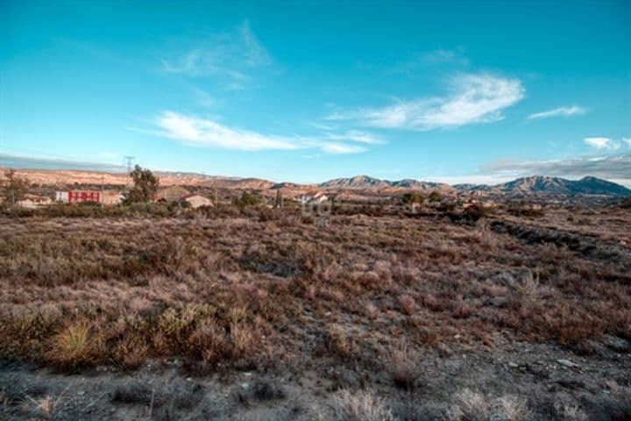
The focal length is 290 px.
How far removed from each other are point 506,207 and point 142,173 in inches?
2245

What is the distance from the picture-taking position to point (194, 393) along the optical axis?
3531 millimetres

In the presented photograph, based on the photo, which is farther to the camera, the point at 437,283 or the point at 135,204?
the point at 135,204

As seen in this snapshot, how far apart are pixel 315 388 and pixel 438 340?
2.51 metres

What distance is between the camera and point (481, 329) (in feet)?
18.3

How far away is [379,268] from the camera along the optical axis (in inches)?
374

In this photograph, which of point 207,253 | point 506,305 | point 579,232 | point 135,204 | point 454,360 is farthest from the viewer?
point 135,204

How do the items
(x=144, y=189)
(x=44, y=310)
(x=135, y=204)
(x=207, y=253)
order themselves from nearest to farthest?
(x=44, y=310) < (x=207, y=253) < (x=135, y=204) < (x=144, y=189)

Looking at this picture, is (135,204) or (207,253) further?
(135,204)

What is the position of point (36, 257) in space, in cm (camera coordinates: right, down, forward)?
(-896, 151, 937)

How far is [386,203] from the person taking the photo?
65.7 meters

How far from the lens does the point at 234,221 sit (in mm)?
22953

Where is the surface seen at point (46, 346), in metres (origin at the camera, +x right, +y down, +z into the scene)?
(-3.99, 2.01, 4.34)

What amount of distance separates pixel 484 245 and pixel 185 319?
48.8 feet

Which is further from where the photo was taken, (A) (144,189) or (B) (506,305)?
(A) (144,189)

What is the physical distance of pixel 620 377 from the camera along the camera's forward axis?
4.16 meters

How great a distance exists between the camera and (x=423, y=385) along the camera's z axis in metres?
3.87

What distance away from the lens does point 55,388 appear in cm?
353

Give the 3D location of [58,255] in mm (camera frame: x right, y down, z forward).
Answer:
(-8361, 1467, 9484)

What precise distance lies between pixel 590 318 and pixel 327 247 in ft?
30.0

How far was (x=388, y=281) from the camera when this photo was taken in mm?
8414

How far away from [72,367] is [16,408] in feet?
2.42

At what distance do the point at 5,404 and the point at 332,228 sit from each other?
1815 cm
